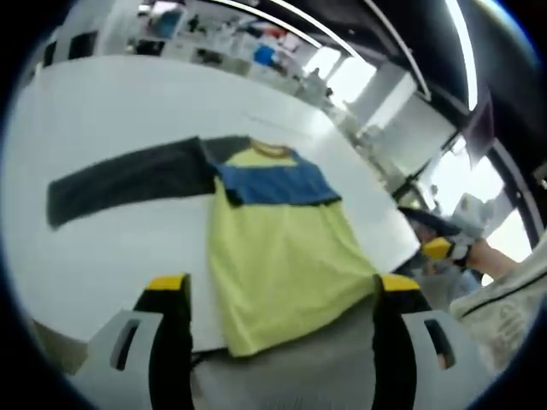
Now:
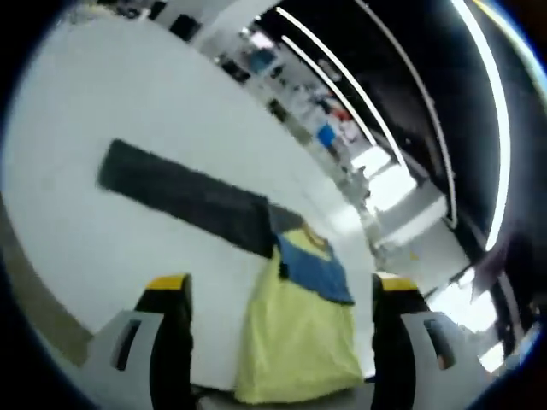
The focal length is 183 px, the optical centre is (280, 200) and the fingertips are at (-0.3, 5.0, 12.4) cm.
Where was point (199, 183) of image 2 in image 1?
[120, 165]
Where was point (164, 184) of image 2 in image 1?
[95, 186]
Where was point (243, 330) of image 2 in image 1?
[209, 276]
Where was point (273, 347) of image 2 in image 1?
[249, 281]
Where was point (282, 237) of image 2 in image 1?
[224, 166]
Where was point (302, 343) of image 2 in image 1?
[287, 264]
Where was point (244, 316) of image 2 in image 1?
[205, 260]
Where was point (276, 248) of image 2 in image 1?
[217, 179]
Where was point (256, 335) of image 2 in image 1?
[222, 275]
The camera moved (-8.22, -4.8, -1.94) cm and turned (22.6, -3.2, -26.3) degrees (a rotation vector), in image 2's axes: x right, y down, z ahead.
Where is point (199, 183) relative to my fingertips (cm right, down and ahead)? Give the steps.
Same point in image 1: (120, 165)
Lens distortion: too large to triangulate
Estimated depth ≈ 27.5 cm
Right of the camera ≈ -13.2 cm
Down from the camera ≈ -2.8 cm
From the fingertips = (right, down, depth) − fingertips = (-13.2, -2.8, 27.5) − (-0.3, 5.0, 12.4) = (-12.9, -7.8, 15.1) cm
Would closing now pinch that exact spot? no
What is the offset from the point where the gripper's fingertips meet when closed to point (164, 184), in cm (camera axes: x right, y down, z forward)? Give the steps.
Same point in image 1: (95, 186)
Lens distortion: too large to triangulate
Estimated depth ≈ 21.6 cm
Right of the camera ≈ -16.2 cm
Down from the camera ≈ -2.3 cm
From the fingertips = (right, down, depth) − fingertips = (-16.2, -2.3, 21.6) − (-0.3, 5.0, 12.4) = (-15.9, -7.3, 9.2) cm
Would closing now pinch that exact spot? no
